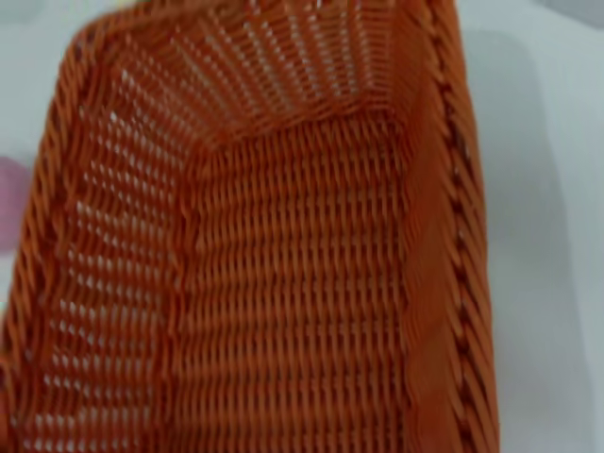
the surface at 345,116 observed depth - 33 cm.
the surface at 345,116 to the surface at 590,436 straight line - 20 cm.
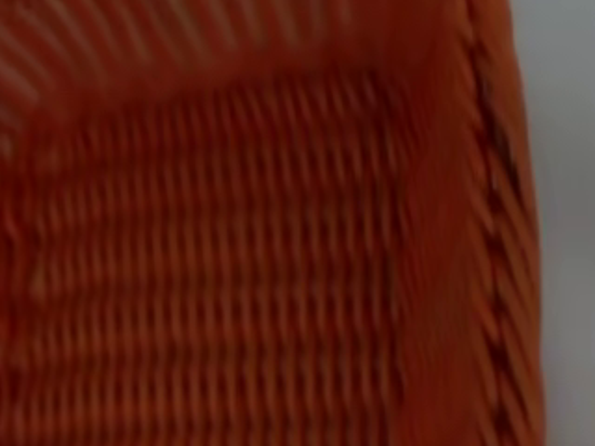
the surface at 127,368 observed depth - 33 cm.
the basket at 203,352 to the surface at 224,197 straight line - 5 cm.
